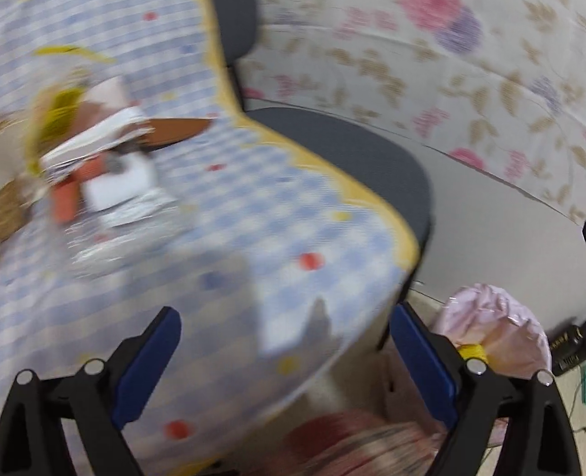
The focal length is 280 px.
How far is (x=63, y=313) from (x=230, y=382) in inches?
5.14

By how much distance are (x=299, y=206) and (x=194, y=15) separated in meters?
0.357

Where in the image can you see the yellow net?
(473, 350)

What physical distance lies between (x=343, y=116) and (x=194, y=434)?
1.886ft

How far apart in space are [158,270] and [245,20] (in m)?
0.428

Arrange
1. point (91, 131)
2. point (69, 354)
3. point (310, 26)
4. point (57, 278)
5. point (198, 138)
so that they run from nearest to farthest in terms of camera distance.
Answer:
point (69, 354), point (57, 278), point (91, 131), point (198, 138), point (310, 26)

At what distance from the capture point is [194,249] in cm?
20.8

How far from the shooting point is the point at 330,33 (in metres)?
0.426

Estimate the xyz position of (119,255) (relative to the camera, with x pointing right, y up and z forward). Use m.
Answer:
(-0.140, -0.015, 0.195)

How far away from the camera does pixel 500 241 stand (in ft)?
1.625

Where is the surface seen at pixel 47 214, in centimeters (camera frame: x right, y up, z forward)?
(-29.8, 2.7, 24.2)

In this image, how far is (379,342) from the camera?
0.606 metres

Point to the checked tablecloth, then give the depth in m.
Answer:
(240, 254), 0.208 m

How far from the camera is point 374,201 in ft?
0.828

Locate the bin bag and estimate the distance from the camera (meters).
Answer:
(509, 328), 0.384 meters

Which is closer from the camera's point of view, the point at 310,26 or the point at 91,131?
the point at 91,131

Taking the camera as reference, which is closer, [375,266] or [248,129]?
[375,266]

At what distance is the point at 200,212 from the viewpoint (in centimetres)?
24.2

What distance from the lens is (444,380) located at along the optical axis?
6.5 cm

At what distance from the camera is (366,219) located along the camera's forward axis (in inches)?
9.33
